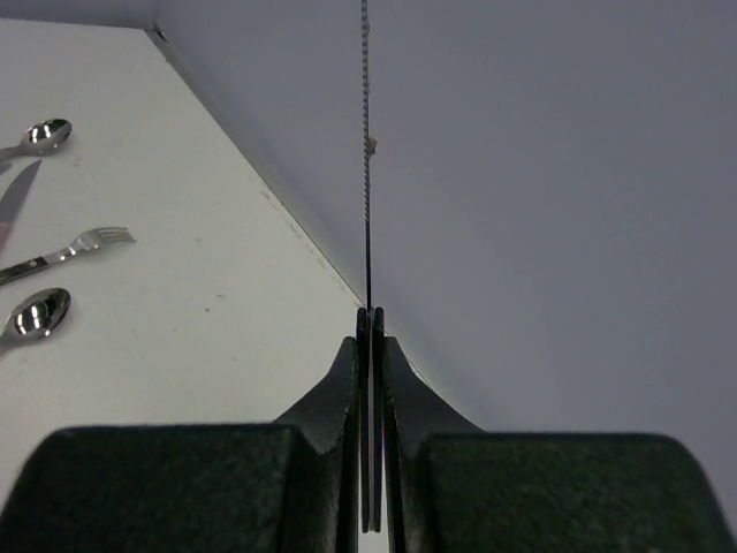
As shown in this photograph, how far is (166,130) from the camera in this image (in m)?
0.689

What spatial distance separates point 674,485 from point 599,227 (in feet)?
1.614

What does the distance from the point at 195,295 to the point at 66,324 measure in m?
0.135

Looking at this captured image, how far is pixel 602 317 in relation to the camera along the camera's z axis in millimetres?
499

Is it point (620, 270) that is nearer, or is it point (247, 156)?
point (620, 270)

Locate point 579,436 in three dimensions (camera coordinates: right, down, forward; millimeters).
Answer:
(15, 12, 34)

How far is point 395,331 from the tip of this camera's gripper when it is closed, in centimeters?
52.9

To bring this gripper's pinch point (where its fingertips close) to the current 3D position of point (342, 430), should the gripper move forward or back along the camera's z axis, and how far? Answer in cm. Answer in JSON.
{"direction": "back", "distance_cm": 7.4}

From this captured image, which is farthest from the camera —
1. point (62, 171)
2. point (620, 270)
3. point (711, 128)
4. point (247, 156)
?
point (247, 156)

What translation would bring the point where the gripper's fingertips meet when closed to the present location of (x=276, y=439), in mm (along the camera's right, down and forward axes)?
(-6, -6, -114)

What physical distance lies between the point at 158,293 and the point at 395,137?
351 millimetres

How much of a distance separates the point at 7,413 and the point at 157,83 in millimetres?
571

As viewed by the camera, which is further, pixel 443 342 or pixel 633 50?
pixel 443 342

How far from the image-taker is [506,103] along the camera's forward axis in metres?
0.489

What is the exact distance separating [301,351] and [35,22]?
2.175ft

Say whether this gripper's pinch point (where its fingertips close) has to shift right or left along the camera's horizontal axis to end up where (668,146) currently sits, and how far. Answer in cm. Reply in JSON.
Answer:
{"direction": "right", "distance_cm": 26.7}

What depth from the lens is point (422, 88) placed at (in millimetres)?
546

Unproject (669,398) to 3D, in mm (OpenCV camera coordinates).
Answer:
(313, 123, 481)

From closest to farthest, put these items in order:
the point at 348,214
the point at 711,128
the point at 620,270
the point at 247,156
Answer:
1. the point at 711,128
2. the point at 620,270
3. the point at 348,214
4. the point at 247,156

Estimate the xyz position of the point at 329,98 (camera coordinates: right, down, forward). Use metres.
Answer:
(-0.068, -0.263, 0.641)

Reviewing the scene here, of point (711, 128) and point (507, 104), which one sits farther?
point (507, 104)

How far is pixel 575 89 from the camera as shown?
442 mm

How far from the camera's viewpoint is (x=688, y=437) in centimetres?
48.2

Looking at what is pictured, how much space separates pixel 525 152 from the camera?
1.619 feet

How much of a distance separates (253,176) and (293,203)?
0.245ft

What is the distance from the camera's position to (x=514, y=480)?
0.104 ft

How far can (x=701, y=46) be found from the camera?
371 mm
